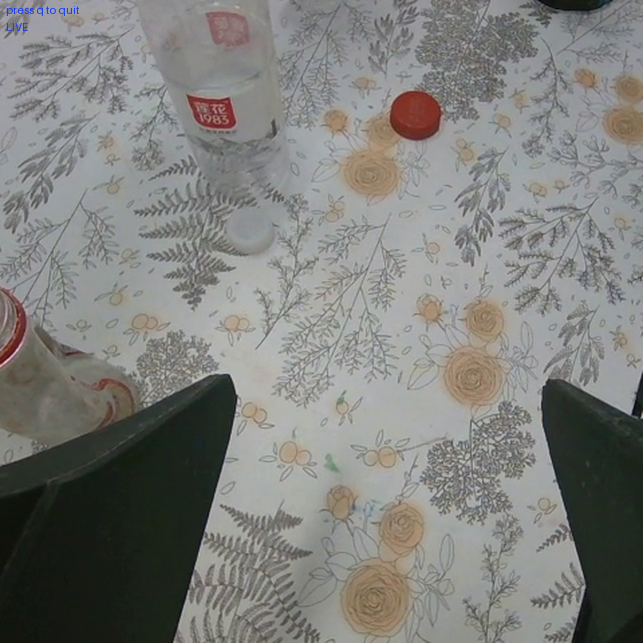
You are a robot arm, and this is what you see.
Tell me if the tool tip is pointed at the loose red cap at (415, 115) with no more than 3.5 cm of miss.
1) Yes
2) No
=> 2)
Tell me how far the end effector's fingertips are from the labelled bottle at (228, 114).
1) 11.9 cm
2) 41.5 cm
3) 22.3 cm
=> 3)
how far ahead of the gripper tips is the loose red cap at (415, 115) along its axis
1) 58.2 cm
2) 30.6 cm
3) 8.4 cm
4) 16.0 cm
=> 2)
